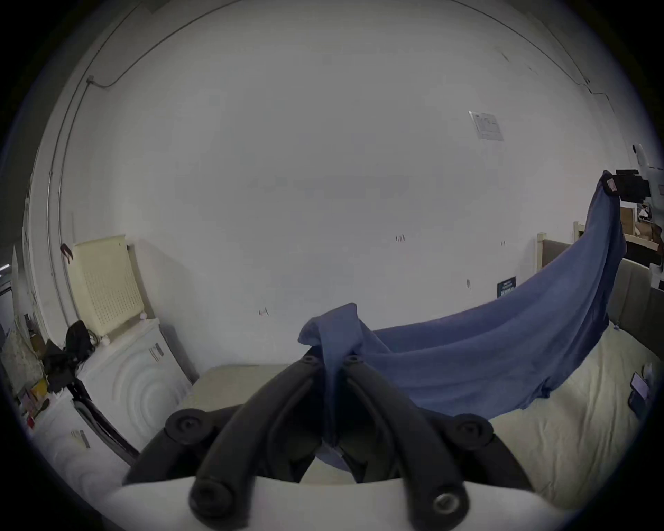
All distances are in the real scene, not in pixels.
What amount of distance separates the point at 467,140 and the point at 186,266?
1.486 meters

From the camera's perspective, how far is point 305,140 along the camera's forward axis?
0.680m

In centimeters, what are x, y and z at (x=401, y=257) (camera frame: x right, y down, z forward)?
(28.5, -3.7, 78.0)

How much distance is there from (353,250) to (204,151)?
2.704 ft

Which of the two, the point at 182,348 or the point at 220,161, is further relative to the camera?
the point at 182,348

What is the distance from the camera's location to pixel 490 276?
0.803m

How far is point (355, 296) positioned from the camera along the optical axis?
0.813m

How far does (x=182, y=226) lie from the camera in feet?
2.436

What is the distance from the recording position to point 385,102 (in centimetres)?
63.7

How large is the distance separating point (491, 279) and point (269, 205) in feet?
3.707

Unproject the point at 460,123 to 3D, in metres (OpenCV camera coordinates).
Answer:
(0.619, -0.690, 0.644)

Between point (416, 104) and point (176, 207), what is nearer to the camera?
point (416, 104)

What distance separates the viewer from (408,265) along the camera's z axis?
2.582ft

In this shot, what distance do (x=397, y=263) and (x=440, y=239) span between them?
228 millimetres

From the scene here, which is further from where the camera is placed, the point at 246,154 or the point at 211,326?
the point at 211,326

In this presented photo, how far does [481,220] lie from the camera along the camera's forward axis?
745 mm

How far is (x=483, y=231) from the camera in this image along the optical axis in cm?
75.6

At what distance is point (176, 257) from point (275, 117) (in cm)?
80.3

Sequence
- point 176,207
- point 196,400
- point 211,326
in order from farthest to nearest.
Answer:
point 211,326 → point 176,207 → point 196,400

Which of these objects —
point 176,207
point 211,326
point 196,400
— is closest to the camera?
point 196,400

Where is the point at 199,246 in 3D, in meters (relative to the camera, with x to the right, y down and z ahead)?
(-0.610, -0.091, 0.764)

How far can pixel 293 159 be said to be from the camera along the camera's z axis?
69.6cm

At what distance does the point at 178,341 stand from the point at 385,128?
153.5cm
